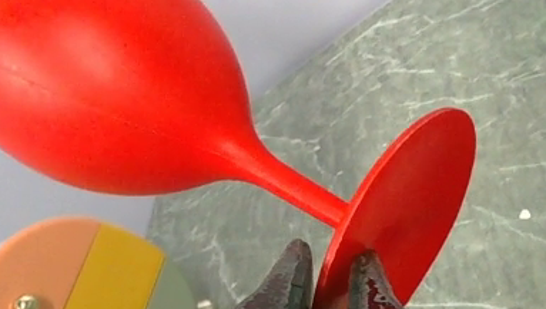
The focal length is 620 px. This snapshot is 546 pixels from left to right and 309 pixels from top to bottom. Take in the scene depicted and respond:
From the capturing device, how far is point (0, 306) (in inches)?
23.10

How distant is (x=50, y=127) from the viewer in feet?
0.613

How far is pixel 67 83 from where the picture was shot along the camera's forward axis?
181 mm

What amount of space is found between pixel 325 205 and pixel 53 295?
1.729ft

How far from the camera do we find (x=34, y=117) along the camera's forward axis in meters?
0.188

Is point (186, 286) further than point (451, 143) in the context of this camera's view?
Yes

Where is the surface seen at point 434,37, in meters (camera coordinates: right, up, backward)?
(0.188, 0.136, -0.705)

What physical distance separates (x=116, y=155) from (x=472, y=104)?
47.6cm

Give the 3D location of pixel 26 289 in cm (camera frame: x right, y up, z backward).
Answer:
(-22.7, -12.7, -60.4)

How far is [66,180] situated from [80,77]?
35 mm

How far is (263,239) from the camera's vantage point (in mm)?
751

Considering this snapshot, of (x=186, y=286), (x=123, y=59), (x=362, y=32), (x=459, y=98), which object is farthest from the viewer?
(x=362, y=32)

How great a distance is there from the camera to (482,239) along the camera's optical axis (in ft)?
1.613

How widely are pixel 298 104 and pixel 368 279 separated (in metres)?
0.752

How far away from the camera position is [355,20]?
3.037 feet

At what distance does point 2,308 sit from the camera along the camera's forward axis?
58.7cm

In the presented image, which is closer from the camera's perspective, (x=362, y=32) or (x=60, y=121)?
(x=60, y=121)

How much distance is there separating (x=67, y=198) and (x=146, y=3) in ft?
2.710

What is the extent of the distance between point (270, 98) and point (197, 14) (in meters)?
0.749

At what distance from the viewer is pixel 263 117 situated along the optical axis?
36.57 inches

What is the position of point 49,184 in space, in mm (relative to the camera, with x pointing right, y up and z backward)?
(-324, -46, -957)

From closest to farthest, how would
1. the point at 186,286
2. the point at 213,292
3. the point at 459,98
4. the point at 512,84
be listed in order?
the point at 512,84 < the point at 459,98 < the point at 186,286 < the point at 213,292

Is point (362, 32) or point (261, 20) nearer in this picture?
point (362, 32)
